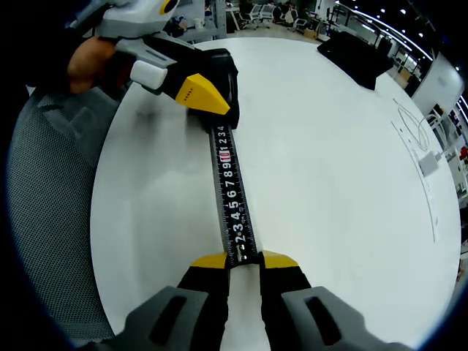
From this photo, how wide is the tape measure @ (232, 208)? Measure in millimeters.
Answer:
24 mm.
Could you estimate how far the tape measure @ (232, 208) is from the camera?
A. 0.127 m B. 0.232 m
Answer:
A. 0.127 m
